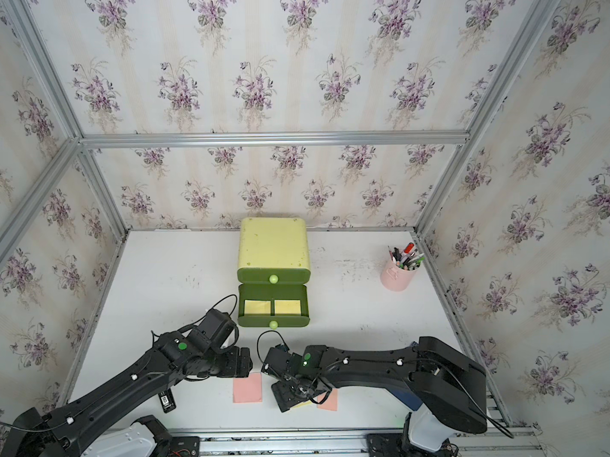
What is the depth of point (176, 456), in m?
0.738
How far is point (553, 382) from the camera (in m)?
0.745
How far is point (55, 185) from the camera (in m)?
0.821
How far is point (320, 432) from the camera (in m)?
0.787
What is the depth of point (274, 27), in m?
0.776
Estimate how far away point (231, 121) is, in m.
0.952
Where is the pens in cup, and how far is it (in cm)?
(409, 258), 101.5 cm
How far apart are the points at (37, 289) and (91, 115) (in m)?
0.517
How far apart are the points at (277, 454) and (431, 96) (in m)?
1.053
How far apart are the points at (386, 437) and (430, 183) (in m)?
0.845
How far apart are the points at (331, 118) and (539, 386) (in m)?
0.901
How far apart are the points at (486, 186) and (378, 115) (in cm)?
39.2
